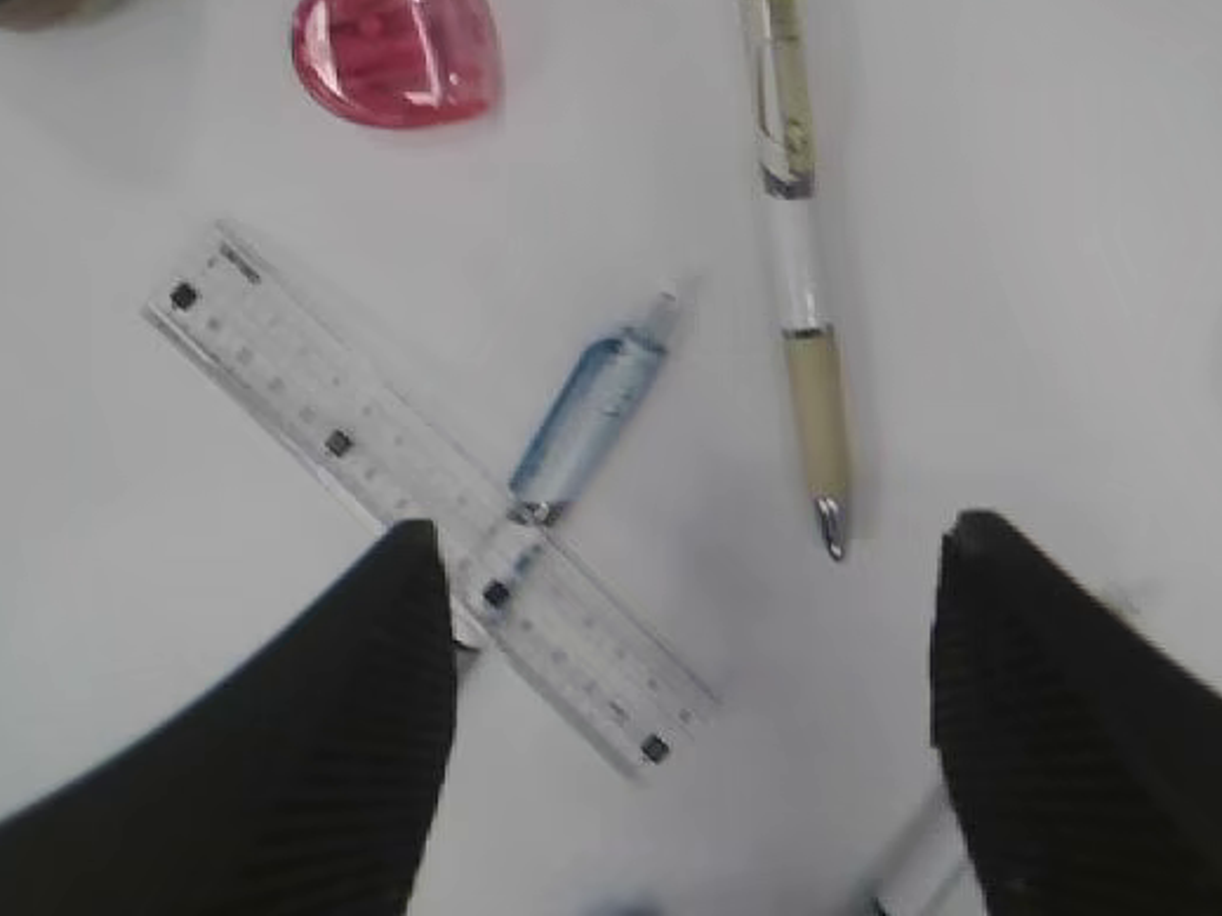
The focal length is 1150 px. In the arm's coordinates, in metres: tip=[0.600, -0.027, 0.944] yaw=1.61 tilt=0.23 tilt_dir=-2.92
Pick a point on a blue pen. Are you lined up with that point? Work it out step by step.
Blue pen: pixel (601, 420)
Where the gripper would land: (704, 284)
Gap right in the image ~ -0.024 m
Gap up in the image ~ -0.031 m
Image right, in the arm's axes = (cos(yaw), sin(yaw)) = (cos(1.61), sin(1.61)) = (-0.039, 0.999)
Image up, in the arm's axes = (-sin(yaw), cos(yaw)) = (-0.999, -0.039)
Move = gap right * image right + gap up * image up = -0.024 * (-0.039, 0.999) + (-0.031) * (-0.999, -0.039) = (0.032, -0.023) m
New position = tip + move = (0.600, -0.027) + (0.032, -0.023) = (0.632, -0.050) m
Distance to move = sqrt(0.032**2 + (-0.023)**2) = 0.039 m
Lined up (within 0.02 m)? 0.039 >= 0.02, so no
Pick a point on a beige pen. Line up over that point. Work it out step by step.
Beige pen: pixel (794, 236)
Where the gripper would land: (704, 284)
Gap right in the image ~ 0.020 m
Gap up in the image ~ 0.012 m
Image right, in the arm's axes = (cos(yaw), sin(yaw)) = (cos(1.61), sin(1.61)) = (-0.039, 0.999)
Image up, in the arm's axes = (-sin(yaw), cos(yaw)) = (-0.999, -0.039)
Move = gap right * image right + gap up * image up = 0.020 * (-0.039, 0.999) + 0.012 * (-0.999, -0.039) = (-0.013, 0.020) m
New position = tip + move = (0.600, -0.027) + (-0.013, 0.020) = (0.587, -0.007) m
Distance to move = sqrt((-0.013)**2 + 0.020**2) = 0.024 m
Lined up before the move (within 0.02 m)? 0.024 >= 0.02, so no
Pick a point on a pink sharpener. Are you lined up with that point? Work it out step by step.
Pink sharpener: pixel (401, 38)
Where the gripper would land: (704, 284)
Gap right in the image ~ -0.066 m
Gap up in the image ~ 0.056 m
Image right, in the arm's axes = (cos(yaw), sin(yaw)) = (cos(1.61), sin(1.61)) = (-0.039, 0.999)
Image up, in the arm's axes = (-sin(yaw), cos(yaw)) = (-0.999, -0.039)
Move = gap right * image right + gap up * image up = -0.066 * (-0.039, 0.999) + 0.056 * (-0.999, -0.039) = (-0.053, -0.068) m
New position = tip + move = (0.600, -0.027) + (-0.053, -0.068) = (0.547, -0.095) m
Distance to move = sqrt((-0.053)**2 + (-0.068)**2) = 0.086 m
Lined up (within 0.02 m)? 0.086 >= 0.02, so no
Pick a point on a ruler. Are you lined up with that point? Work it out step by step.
Ruler: pixel (422, 490)
Where the gripper would land: (704, 284)
Gap right in the image ~ -0.068 m
Gap up in the image ~ -0.050 m
Image right, in the arm's axes = (cos(yaw), sin(yaw)) = (cos(1.61), sin(1.61)) = (-0.039, 0.999)
Image up, in the arm's axes = (-sin(yaw), cos(yaw)) = (-0.999, -0.039)
Move = gap right * image right + gap up * image up = -0.068 * (-0.039, 0.999) + (-0.050) * (-0.999, -0.039) = (0.053, -0.066) m
New position = tip + move = (0.600, -0.027) + (0.053, -0.066) = (0.653, -0.093) m
Distance to move = sqrt(0.053**2 + (-0.066)**2) = 0.085 m
Lined up (within 0.02 m)? 0.085 >= 0.02, so no
